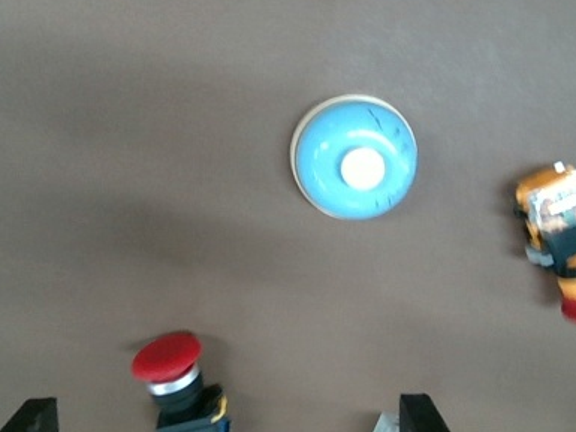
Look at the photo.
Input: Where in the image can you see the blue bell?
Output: [356, 157]
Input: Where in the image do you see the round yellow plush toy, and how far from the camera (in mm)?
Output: Round yellow plush toy not found
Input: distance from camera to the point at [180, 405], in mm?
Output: 307
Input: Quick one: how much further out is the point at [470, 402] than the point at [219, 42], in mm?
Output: 50
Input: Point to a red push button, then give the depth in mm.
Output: [183, 410], 311mm
